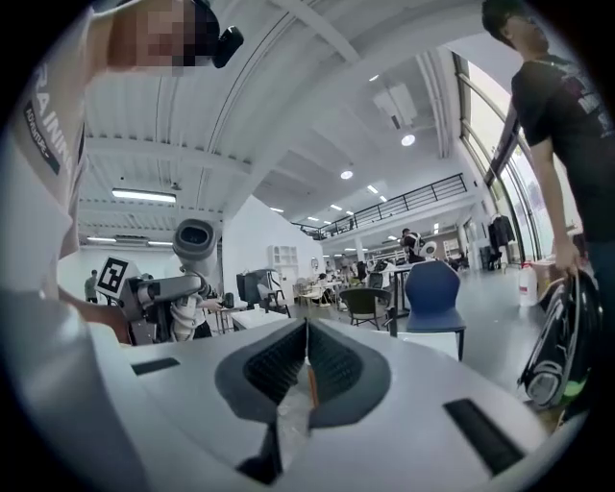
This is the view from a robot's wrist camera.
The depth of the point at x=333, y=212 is 8.15 m.
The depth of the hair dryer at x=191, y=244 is 0.18 m.
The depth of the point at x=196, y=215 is 3.01 m.
